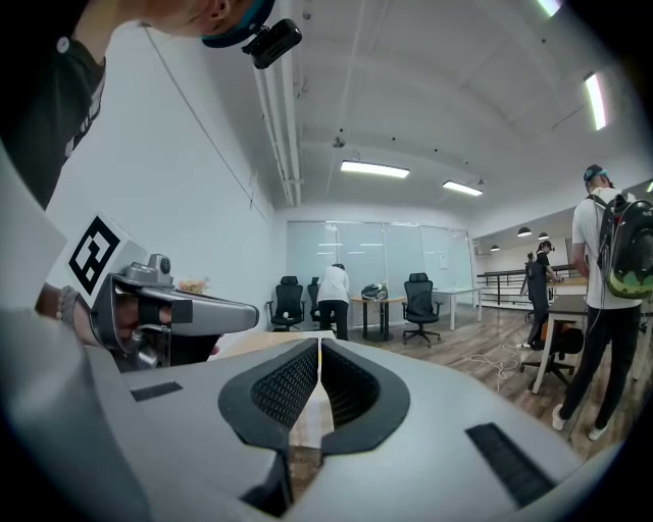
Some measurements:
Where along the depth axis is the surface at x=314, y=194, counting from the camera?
I'd estimate 3.27 meters.
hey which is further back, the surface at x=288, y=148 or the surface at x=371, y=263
the surface at x=371, y=263
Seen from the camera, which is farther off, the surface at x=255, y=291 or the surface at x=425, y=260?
The surface at x=425, y=260.
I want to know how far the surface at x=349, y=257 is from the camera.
I'd estimate 3.22 meters.
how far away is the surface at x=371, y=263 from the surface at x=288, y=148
It comes to 2.63 meters.
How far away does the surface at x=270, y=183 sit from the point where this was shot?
Estimated at 2.76 meters.
